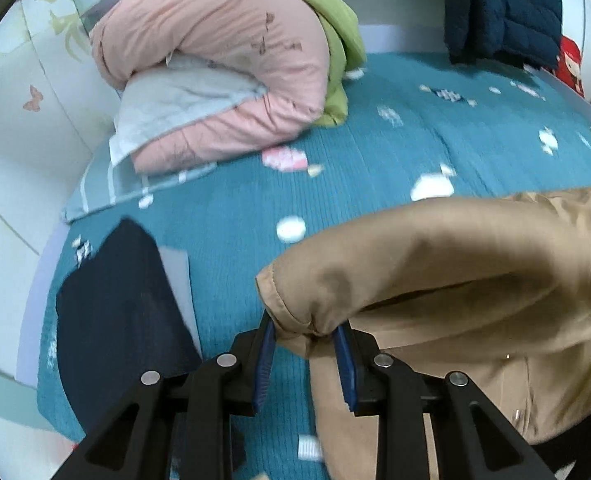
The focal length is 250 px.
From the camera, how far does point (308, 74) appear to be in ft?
1.283

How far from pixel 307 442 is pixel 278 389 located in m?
0.069

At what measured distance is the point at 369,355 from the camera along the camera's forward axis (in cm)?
8.1

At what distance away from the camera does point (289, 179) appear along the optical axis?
43.6 centimetres

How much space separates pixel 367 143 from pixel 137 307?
468 millimetres

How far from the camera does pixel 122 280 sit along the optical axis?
0.249 meters

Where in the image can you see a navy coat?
[506, 20]

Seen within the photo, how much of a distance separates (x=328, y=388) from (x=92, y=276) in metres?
0.326

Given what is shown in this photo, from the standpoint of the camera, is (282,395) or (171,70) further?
(171,70)

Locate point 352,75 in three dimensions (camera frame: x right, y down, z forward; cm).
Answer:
(18.3, -54.5, 69.5)

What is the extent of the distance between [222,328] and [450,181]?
0.422 m

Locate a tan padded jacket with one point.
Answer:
(461, 272)

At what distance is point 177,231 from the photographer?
42.1cm

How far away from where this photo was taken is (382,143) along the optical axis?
0.455 meters

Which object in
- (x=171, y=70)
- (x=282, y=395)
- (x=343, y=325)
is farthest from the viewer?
(x=171, y=70)

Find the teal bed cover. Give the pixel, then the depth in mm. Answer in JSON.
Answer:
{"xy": [345, 156], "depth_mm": 448}

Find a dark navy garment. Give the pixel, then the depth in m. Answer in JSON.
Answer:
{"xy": [113, 313], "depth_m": 0.230}

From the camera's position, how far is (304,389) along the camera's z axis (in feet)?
0.780

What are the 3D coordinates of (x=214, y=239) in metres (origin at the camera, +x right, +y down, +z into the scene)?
(-0.128, -0.001, 0.389)

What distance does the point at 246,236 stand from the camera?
0.380m

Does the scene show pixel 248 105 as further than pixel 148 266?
Yes
